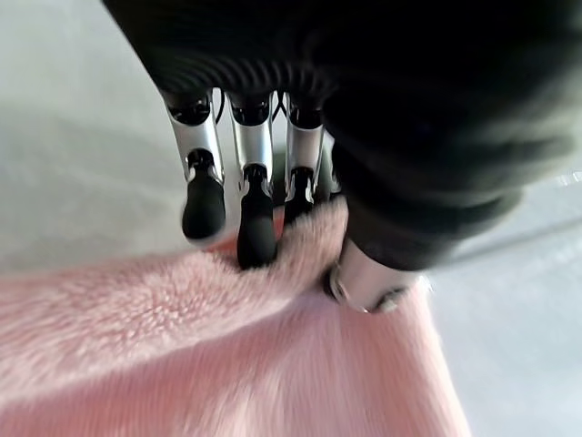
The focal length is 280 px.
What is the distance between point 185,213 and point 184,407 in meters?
0.09

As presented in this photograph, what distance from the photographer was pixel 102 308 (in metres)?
0.11

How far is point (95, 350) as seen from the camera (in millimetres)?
113

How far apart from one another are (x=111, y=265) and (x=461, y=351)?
271 millimetres

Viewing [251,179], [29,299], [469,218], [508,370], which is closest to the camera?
[469,218]

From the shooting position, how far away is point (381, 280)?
0.335 feet

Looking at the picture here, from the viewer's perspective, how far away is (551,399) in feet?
0.92

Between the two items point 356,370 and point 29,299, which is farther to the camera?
point 356,370

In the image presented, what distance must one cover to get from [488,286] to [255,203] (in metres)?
0.24

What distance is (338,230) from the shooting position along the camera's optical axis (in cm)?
13.5

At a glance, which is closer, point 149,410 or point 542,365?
point 149,410

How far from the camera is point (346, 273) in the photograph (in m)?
0.11

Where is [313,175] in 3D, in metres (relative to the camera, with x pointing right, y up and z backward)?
(0.008, 0.031, -0.146)

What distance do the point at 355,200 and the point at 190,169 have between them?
0.285 ft

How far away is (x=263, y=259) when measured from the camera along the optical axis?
0.13 m

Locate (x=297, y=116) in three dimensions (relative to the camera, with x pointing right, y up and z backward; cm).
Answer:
(0.0, 5.2, -12.5)

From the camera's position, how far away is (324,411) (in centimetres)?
14.8

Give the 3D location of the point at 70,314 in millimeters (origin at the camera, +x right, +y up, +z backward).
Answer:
(-85, -30, -108)

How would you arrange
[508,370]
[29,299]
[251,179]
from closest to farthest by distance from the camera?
[29,299] → [251,179] → [508,370]

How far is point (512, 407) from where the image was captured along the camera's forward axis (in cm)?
26.3

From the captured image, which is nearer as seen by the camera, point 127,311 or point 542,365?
point 127,311

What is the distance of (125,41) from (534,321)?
41.2cm

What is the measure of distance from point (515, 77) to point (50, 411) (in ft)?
0.56
